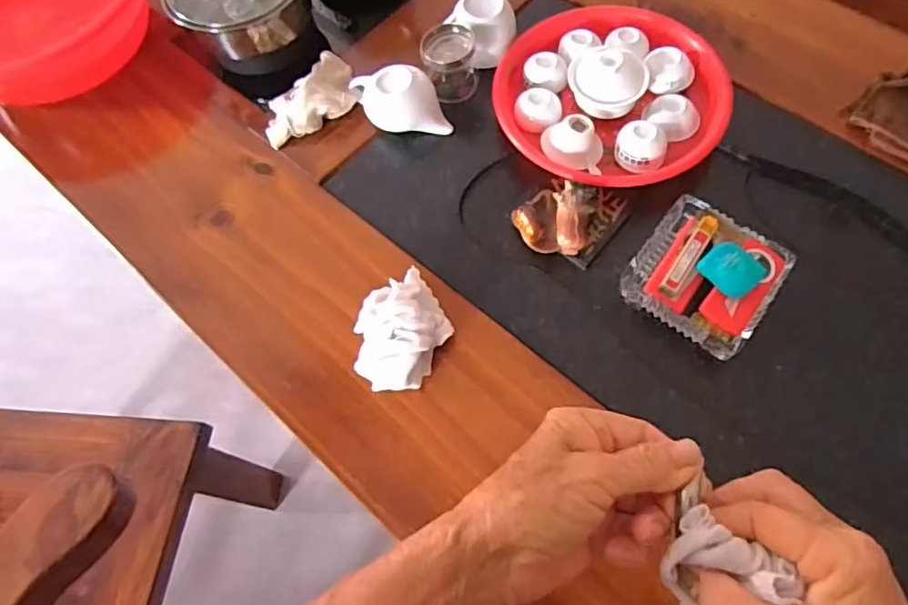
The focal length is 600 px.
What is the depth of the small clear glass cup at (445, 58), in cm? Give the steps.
Edge pixels: (448, 23), (448, 103)
Actual size ≈ 9.2 cm
Size in the image = 103 - 23 = 80 px
Depth = focal length * actual size / size in the image = 600 * 9.2 / 80 = 69.0 cm
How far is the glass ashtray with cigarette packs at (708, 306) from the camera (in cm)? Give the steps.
Edge pixels: (647, 239), (766, 313)
Actual size ≈ 13.1 cm
Size in the image = sqrt((766 - 647)^2 + (313 - 239)^2) = 140 px
Depth = focal length * actual size / size in the image = 600 * 13.1 / 140 = 56.1 cm
